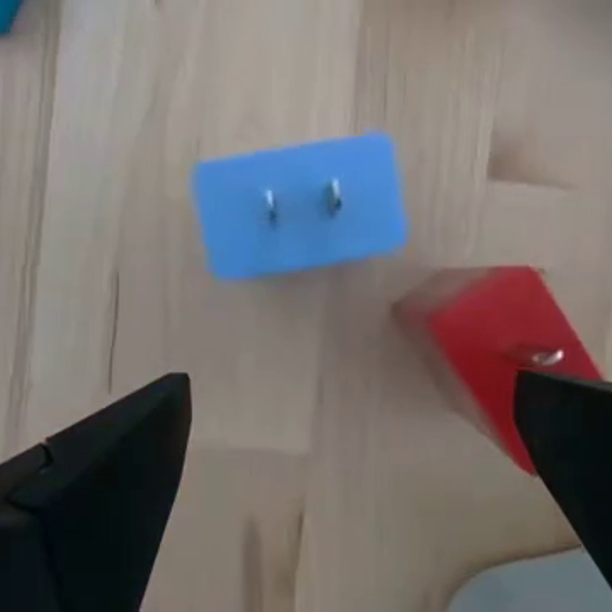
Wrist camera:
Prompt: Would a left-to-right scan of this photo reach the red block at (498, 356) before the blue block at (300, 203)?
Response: no

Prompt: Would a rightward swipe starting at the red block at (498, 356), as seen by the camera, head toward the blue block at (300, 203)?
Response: no

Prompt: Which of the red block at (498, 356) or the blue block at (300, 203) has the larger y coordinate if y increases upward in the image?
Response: the blue block

